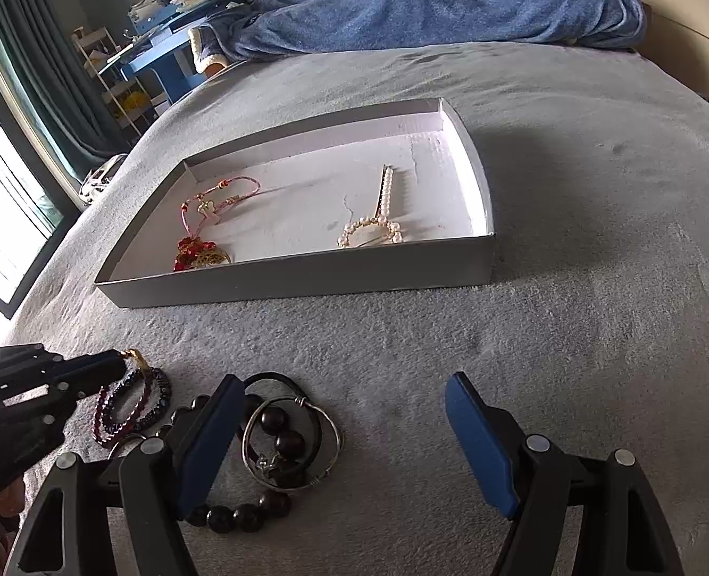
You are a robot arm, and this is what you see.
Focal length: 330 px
From where the picture was taken, pixel <291, 24> is about 73.2 centimeters away.
In this image, the depth of pixel <93, 451> is roughly 14.9 centimeters.
Looking through the camera, pixel <457, 482> is about 11.0 centimeters away.
Comparing pixel <106, 173> with pixel <398, 102>, the object at greater depth is pixel <106, 173>.
Looking at pixel <477, 115> and pixel <462, 266>, the one further back is pixel <477, 115>.
